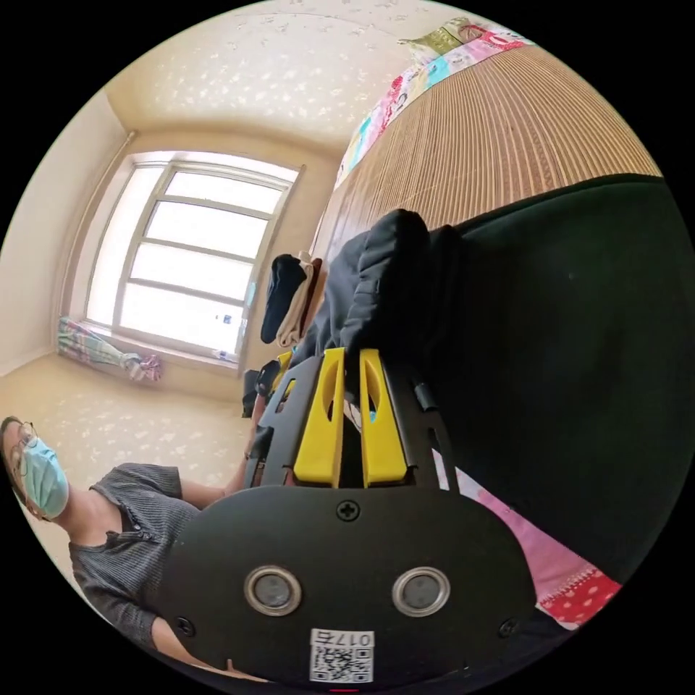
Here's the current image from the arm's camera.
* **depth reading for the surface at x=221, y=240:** 167 cm
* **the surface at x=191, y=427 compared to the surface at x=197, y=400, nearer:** The surface at x=191, y=427
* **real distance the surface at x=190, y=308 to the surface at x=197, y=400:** 93 cm
